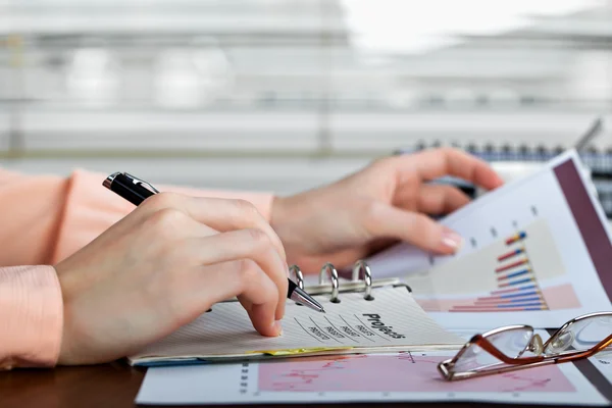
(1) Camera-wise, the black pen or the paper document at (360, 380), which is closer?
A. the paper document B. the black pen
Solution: A
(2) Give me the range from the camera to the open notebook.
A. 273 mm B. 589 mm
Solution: B
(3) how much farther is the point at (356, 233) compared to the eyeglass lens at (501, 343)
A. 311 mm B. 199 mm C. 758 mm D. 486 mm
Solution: A
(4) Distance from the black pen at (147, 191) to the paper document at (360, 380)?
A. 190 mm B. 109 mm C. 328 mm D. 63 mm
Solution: A
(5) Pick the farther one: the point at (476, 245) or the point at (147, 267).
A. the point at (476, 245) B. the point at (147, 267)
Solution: A
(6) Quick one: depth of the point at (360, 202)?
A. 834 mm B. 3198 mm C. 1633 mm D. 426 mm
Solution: A
